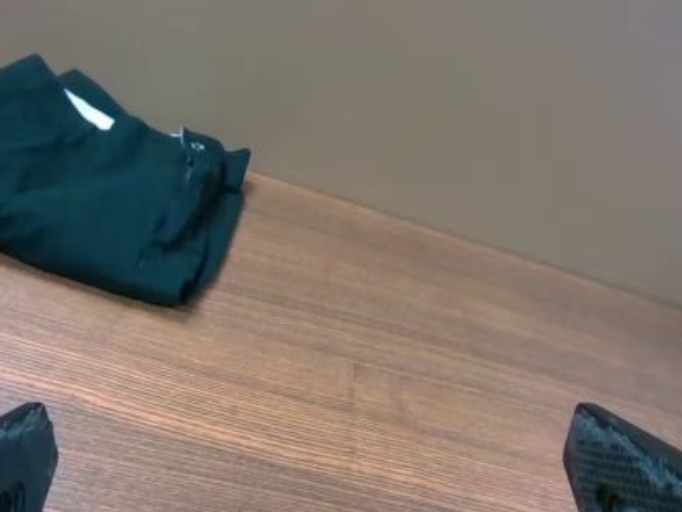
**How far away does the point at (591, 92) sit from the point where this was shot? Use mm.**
The point at (591, 92) sits about 559mm away.

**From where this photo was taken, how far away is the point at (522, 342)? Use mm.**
499mm, roughly.

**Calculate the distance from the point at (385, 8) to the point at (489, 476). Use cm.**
They're about 42.1cm apart.

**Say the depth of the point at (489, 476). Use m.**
The point at (489, 476) sits about 0.346m away.

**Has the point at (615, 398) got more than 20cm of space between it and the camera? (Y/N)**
Y

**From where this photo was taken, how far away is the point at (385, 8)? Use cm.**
Approximately 51.4cm.

